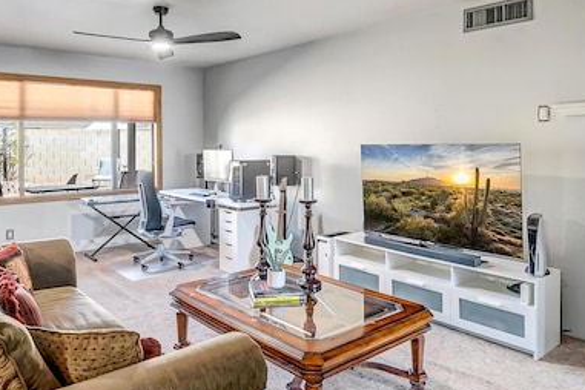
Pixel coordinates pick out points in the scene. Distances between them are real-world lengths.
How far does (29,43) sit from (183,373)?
4.81m

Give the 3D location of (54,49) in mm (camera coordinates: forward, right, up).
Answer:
(5319, -2749, 1673)

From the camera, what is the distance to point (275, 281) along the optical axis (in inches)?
115

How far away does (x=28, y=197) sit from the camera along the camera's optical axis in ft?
17.6

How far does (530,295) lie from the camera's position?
3238mm

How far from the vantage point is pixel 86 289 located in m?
4.35

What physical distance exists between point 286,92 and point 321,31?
0.98 metres

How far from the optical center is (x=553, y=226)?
11.6 feet

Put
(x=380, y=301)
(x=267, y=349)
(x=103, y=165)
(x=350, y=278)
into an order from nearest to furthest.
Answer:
(x=267, y=349) → (x=380, y=301) → (x=350, y=278) → (x=103, y=165)

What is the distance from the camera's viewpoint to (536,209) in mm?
3588

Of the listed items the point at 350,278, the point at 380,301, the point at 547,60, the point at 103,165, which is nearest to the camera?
the point at 380,301

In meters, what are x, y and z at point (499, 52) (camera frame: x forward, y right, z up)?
(3.69, 1.56, 1.08)

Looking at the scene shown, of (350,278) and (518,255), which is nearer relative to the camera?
(518,255)

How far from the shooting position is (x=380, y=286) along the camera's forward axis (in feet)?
13.0

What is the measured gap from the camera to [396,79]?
4335 millimetres

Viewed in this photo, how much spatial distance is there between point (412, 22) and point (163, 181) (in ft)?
12.6

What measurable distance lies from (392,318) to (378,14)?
2.64 m

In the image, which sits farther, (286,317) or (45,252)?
(45,252)

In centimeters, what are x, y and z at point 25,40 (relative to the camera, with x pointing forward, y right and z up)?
(480, -280, 162)

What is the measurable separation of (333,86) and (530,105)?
1889 mm

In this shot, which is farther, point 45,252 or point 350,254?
point 350,254

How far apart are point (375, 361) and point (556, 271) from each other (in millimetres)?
1378

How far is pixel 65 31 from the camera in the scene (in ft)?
14.5
